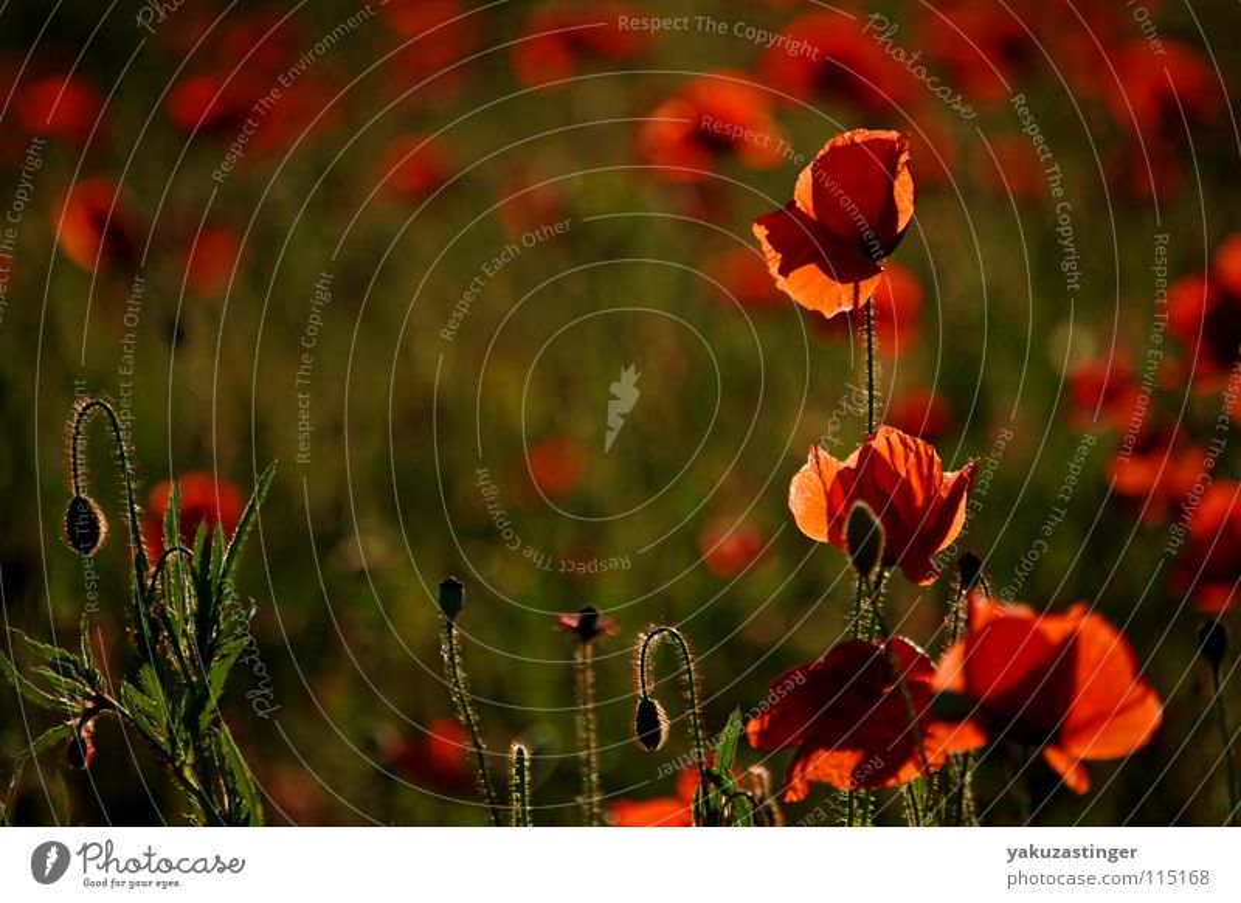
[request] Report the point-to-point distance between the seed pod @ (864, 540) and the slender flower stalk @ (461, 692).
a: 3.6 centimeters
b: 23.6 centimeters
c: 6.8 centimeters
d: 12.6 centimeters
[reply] d
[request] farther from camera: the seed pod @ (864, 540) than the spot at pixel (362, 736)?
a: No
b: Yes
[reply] a
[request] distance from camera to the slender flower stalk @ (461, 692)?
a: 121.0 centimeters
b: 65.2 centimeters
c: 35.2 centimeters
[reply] b
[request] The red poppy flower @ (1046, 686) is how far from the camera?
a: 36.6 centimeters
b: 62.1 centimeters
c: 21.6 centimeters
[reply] b
